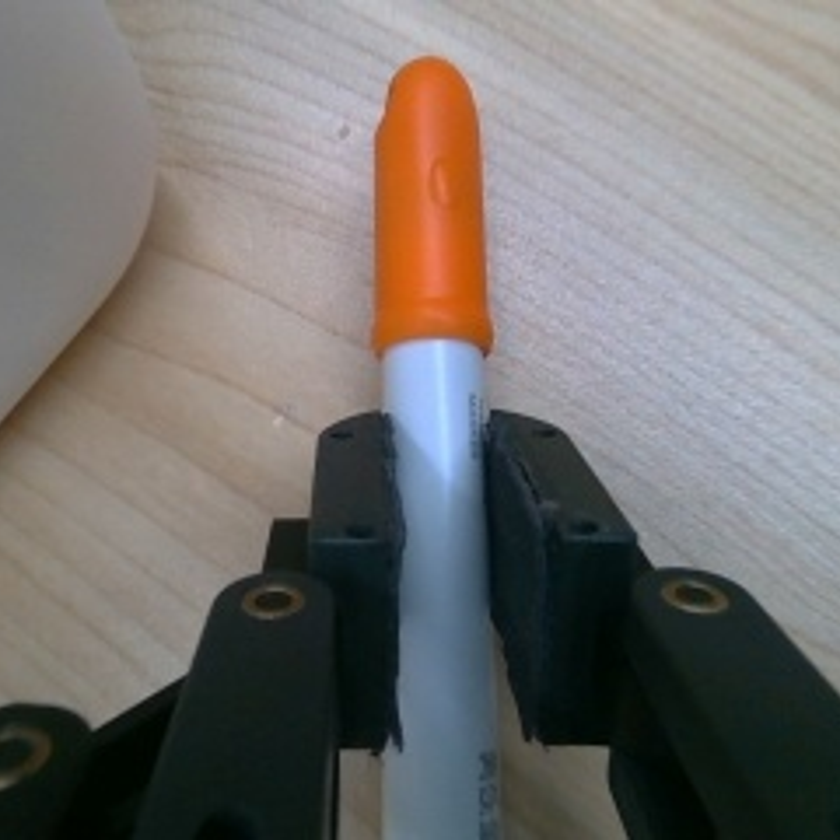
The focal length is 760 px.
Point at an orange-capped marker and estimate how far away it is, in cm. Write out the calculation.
Pixel: (428, 183)
Edge pixels: (375, 207), (480, 204)
Apparent size = sqrt((480 - 375)^2 + (207 - 204)^2) = 105 px
Physical size ≈ 1.3 cm
Depth = focal length * physical size / apparent size = 760 * 1.3 / 105 = 9.4 cm
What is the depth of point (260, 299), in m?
0.126
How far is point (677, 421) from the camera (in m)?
0.115
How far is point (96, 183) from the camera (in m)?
0.101
